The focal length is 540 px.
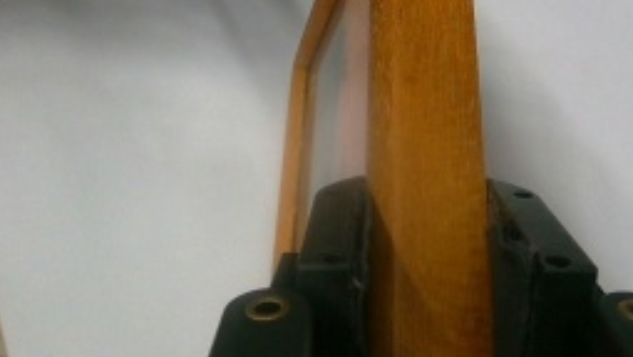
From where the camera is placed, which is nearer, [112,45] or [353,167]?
[353,167]

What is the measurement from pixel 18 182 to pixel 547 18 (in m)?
0.252

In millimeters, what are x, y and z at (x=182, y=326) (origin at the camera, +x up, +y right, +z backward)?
(-57, -51, -210)

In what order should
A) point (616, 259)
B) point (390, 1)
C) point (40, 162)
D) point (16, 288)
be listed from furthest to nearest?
point (40, 162) → point (16, 288) → point (616, 259) → point (390, 1)

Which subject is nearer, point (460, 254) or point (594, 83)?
point (460, 254)

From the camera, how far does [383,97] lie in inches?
3.55

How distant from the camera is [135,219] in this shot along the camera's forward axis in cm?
23.3

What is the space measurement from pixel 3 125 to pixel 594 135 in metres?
0.266

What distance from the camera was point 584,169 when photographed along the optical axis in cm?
21.5

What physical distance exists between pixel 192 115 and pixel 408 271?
193 millimetres

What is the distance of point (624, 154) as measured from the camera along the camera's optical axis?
0.707 ft

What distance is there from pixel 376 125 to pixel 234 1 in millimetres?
212

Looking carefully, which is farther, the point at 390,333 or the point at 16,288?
the point at 16,288

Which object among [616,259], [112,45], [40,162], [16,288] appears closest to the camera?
[616,259]

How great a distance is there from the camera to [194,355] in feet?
0.669

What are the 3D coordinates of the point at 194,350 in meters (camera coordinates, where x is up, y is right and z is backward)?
(-0.065, -0.045, -0.205)

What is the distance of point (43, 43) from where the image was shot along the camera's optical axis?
11.17 inches

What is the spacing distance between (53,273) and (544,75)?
226mm

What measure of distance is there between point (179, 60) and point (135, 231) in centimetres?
8.8

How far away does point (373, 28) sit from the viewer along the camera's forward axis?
0.323 feet

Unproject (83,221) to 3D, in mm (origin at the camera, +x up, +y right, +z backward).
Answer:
(-19, -97, -236)

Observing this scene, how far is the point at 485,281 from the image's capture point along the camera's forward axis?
0.260ft

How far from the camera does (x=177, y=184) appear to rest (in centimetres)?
23.8
